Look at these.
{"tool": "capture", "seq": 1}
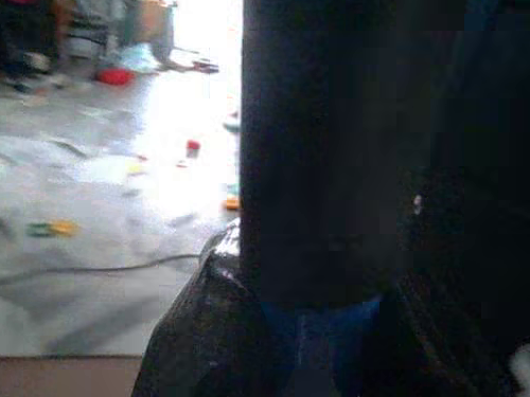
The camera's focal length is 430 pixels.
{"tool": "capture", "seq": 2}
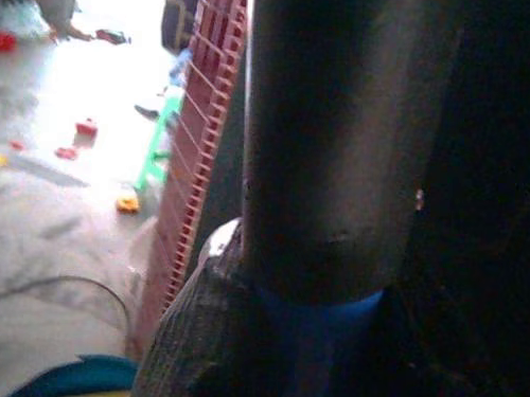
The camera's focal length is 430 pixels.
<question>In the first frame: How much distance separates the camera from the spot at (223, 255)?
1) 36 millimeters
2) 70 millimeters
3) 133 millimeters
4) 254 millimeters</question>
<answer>2</answer>
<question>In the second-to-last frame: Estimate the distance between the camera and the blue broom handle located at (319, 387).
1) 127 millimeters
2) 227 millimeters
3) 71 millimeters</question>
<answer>3</answer>
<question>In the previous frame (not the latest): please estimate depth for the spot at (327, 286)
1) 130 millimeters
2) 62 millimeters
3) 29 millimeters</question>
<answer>2</answer>
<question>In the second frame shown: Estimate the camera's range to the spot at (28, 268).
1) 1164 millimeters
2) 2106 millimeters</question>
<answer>1</answer>
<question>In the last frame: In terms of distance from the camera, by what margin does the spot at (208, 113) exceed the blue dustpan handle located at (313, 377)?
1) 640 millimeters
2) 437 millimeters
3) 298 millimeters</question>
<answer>1</answer>
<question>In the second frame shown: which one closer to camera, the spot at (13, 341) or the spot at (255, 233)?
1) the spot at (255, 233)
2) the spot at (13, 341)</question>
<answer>1</answer>
